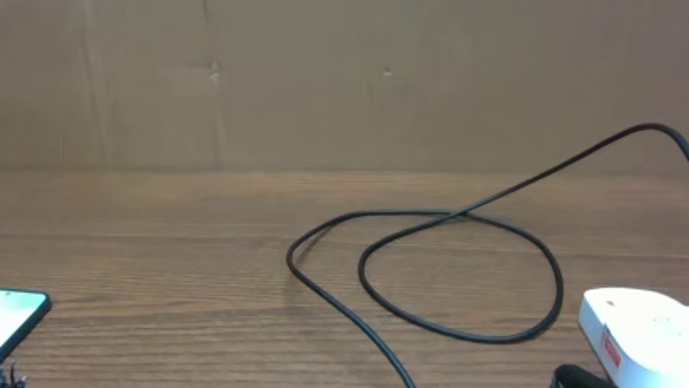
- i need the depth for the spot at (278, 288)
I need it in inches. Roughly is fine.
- The camera is 17 in from the spot at (278, 288).
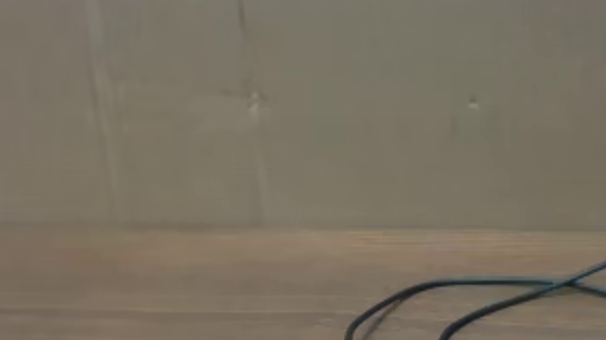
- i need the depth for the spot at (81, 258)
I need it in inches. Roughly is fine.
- The camera is 25 in from the spot at (81, 258).
